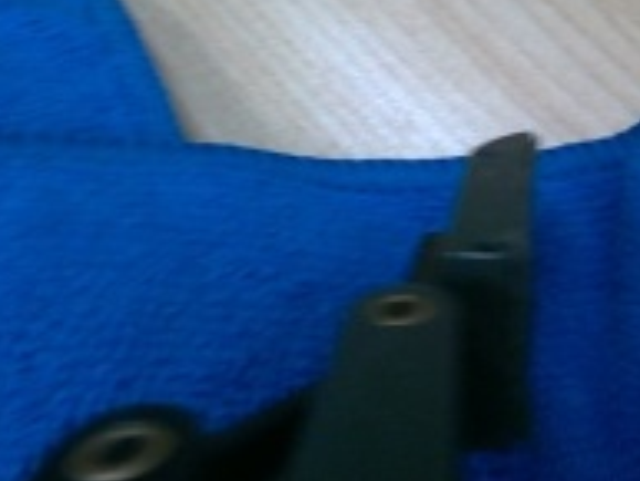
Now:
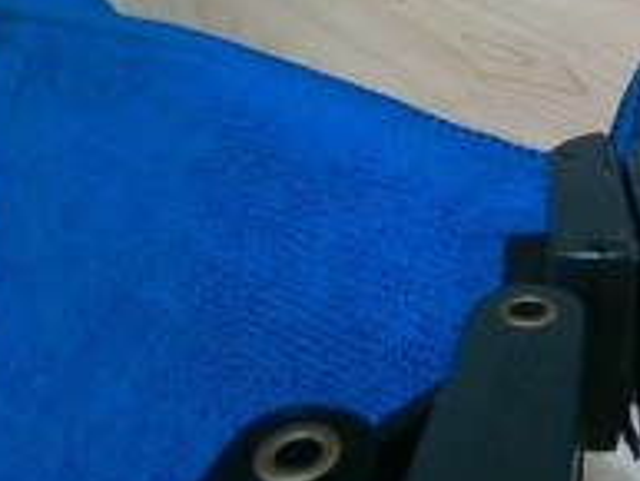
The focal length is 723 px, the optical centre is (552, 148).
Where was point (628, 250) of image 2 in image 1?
on the gripper
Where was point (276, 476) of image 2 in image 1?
on the gripper
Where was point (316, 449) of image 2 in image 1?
on the gripper
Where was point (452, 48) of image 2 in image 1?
out of view
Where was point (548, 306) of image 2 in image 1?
on the gripper
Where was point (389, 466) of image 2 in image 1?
on the gripper
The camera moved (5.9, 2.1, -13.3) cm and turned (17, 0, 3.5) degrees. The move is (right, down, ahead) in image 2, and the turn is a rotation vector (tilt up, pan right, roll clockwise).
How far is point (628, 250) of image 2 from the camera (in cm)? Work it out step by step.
Same point in image 1: it moves with the camera, so can't triangulate
Depth: about 7.8 cm
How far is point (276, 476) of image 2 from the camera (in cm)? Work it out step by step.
Same point in image 1: it moves with the camera, so can't triangulate
Depth: about 5.2 cm
